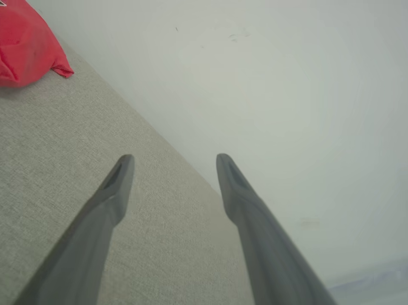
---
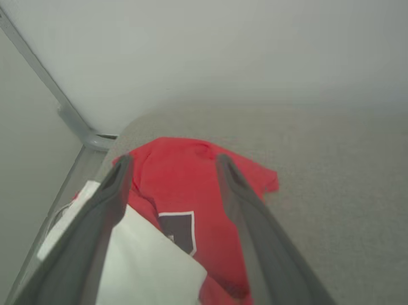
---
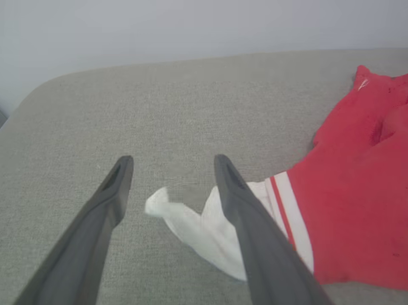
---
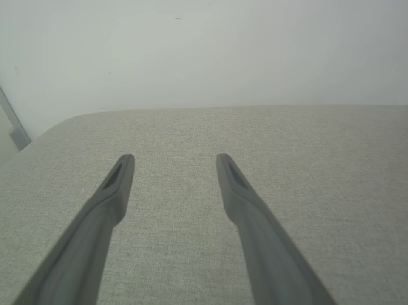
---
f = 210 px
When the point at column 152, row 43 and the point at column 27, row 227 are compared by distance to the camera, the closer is the point at column 27, row 227.
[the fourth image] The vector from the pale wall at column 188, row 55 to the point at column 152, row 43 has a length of 97mm.
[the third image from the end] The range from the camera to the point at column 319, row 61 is 388mm.
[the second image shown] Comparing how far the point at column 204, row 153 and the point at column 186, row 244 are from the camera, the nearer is the point at column 186, row 244.
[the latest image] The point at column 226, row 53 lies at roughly 530mm from the camera.
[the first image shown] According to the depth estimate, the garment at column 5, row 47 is 173mm from the camera.
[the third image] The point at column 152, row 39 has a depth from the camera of 512mm.
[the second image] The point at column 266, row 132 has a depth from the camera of 288mm.
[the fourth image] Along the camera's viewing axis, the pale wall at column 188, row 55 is 535mm out.
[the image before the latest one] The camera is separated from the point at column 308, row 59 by 384mm.
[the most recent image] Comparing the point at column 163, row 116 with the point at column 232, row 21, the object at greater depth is the point at column 232, row 21.
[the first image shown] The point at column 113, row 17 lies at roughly 482mm from the camera.
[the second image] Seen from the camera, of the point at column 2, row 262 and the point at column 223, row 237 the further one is the point at column 2, row 262.
